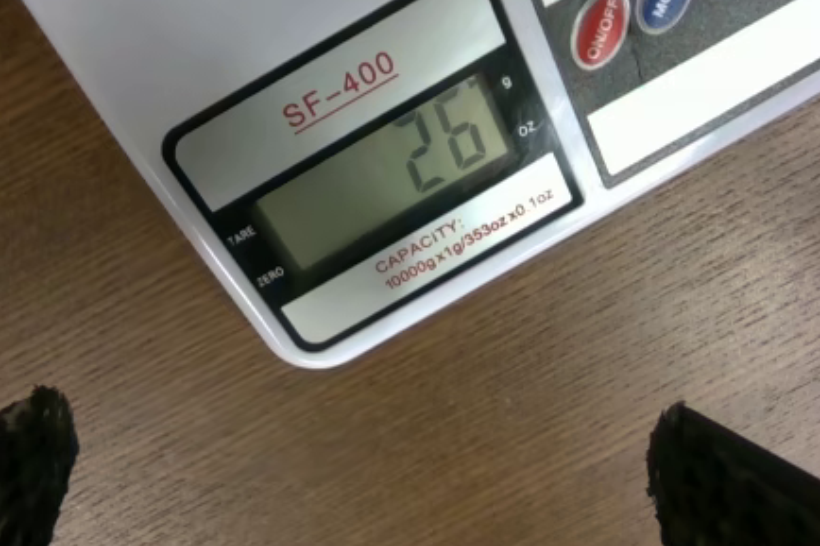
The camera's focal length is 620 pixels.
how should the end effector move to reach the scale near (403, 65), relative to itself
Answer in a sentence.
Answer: My fingers reach the scale once I move 0.6 cm to the right, 4.7 cm up and 4.4 cm forward.
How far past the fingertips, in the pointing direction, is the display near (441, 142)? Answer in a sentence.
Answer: The approach depth from the fingertips to the display is about 4.4 cm.
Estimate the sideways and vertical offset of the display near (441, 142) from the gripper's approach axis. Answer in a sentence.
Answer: The alignment correction needed for the display near (441, 142) in the gripper's own frame is 1.4 cm to the right and 3.2 cm up.
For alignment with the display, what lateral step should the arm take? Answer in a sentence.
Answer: In the left-right direction, the display is displaced from the claw by 1.4 cm to the right.
